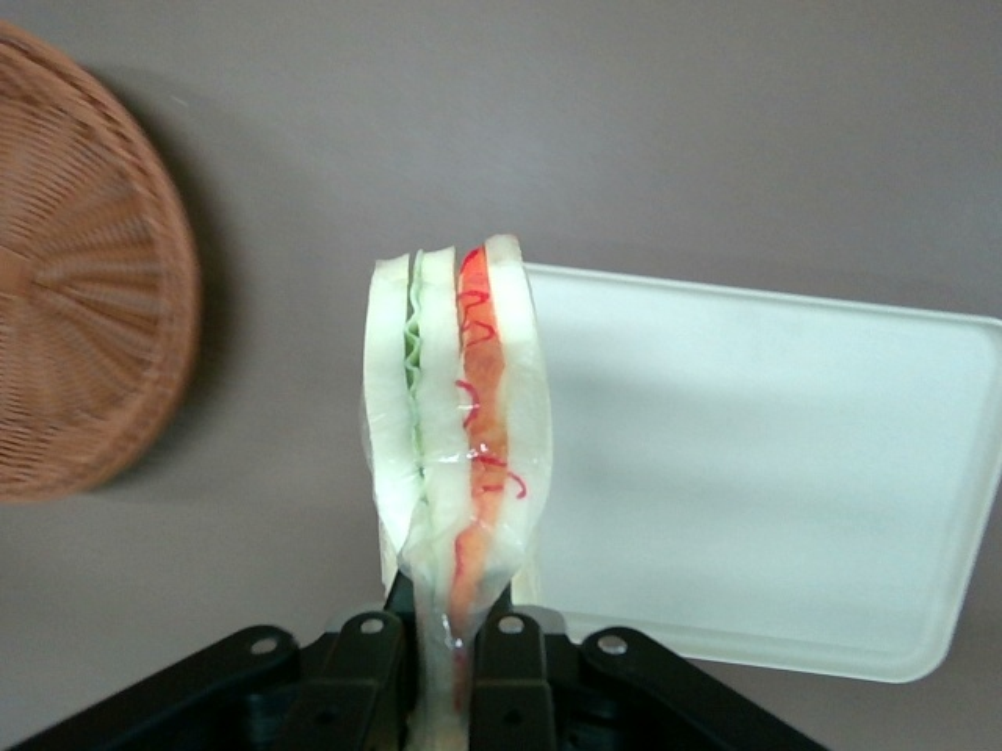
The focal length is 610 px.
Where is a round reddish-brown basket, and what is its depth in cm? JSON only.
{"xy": [79, 298], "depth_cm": 40.1}
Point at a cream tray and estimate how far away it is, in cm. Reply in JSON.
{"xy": [750, 470], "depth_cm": 41.5}
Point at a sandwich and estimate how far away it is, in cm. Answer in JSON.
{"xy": [454, 424], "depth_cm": 14.5}
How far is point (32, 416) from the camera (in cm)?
42.0
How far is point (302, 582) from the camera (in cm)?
45.3
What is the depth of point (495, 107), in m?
0.378
